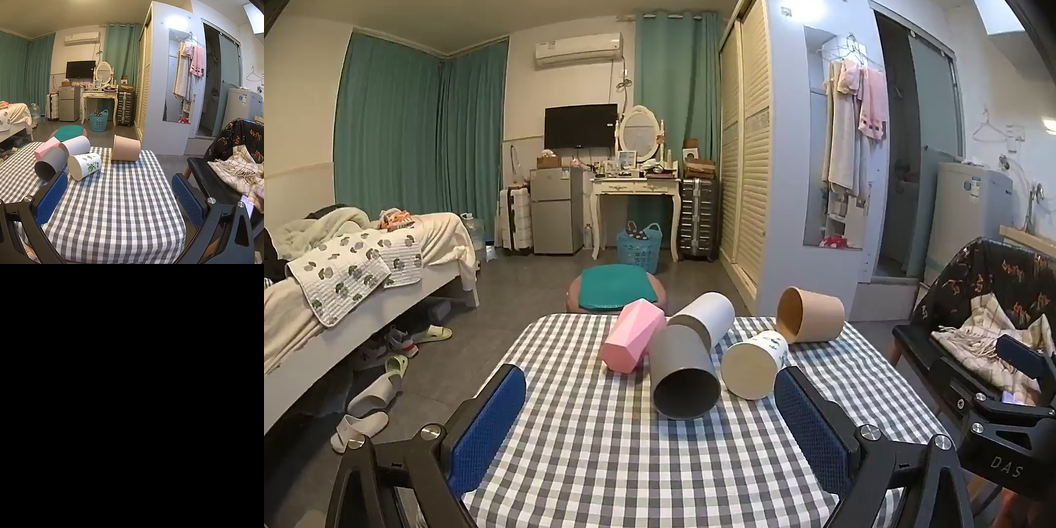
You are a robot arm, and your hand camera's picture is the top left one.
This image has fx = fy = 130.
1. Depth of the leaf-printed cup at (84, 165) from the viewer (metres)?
0.289 m
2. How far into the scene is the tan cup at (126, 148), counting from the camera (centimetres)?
38.9 cm
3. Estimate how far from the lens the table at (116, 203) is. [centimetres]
24.7 cm
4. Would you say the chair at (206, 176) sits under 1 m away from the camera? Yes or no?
Yes
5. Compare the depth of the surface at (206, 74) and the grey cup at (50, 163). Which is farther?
The surface at (206, 74)
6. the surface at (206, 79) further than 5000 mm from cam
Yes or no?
No
